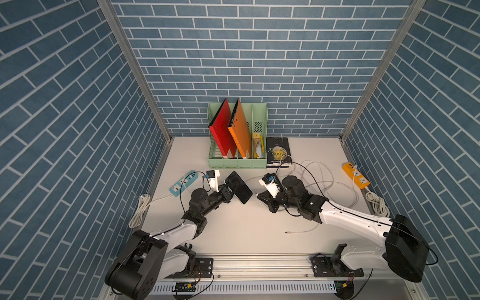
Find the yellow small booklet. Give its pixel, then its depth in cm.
(258, 143), 114.8 cm
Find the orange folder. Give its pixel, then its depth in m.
(237, 127), 0.892 m
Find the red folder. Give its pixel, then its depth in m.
(218, 126), 0.885 m
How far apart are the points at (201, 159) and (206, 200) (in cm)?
49.9
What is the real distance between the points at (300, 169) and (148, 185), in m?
0.877
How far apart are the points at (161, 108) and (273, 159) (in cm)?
73.3
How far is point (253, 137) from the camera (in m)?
1.205
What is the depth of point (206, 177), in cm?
74.1
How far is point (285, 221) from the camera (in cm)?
88.5
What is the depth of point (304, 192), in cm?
63.4
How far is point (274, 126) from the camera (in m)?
1.198
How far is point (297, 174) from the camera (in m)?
1.049
